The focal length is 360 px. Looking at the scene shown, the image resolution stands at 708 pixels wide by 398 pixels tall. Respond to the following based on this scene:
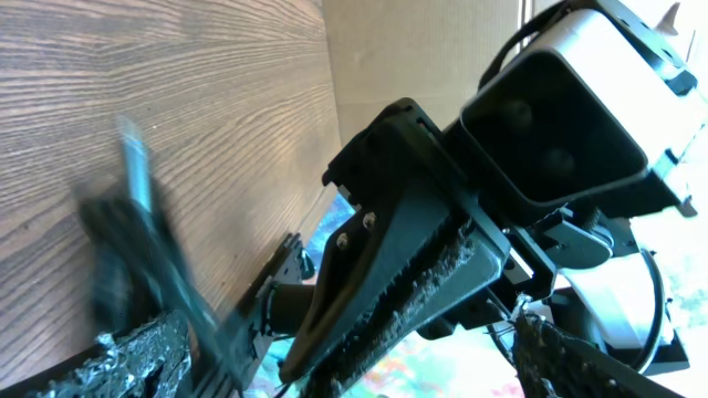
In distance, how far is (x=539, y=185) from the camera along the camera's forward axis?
0.377ft

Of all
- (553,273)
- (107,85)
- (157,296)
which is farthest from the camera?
(157,296)

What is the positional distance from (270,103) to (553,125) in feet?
1.61

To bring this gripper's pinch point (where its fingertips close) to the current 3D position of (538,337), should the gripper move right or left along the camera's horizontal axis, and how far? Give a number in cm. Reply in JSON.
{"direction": "right", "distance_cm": 4.4}

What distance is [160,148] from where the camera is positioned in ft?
1.05

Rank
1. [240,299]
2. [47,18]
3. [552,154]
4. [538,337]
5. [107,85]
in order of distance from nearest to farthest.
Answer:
[538,337]
[552,154]
[47,18]
[107,85]
[240,299]

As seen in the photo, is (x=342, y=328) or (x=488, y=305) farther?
(x=488, y=305)

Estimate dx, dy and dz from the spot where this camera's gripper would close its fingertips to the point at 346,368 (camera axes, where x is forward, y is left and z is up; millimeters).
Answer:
(8, 1, -15)

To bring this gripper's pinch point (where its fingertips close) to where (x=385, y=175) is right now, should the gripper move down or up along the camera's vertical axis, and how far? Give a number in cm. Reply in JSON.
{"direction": "up", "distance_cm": 4.3}

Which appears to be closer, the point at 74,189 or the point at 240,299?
the point at 74,189

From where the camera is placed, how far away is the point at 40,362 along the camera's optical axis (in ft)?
0.72

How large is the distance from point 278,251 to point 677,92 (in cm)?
51.0

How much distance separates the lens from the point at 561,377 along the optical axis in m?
0.07

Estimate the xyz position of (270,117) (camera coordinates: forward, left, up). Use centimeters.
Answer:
(54.1, 12.7, 12.3)

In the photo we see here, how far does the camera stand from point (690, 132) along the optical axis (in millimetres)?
94

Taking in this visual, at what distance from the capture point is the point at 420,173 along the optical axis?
0.13 meters

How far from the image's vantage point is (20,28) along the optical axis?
0.21 metres

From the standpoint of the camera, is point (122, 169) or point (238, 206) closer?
point (122, 169)

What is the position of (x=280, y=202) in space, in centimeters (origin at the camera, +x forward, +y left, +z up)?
(56.2, 11.7, -0.5)

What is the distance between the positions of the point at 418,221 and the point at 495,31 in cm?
79.8

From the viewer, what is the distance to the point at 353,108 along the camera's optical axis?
2.917 ft

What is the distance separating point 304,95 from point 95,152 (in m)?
0.46

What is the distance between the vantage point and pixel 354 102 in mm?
883

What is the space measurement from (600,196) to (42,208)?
11.57 inches

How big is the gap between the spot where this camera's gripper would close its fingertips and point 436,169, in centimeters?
6.6

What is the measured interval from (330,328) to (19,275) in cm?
21.7

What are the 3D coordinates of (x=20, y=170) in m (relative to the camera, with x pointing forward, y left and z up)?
(0.212, 0.199, 0.017)
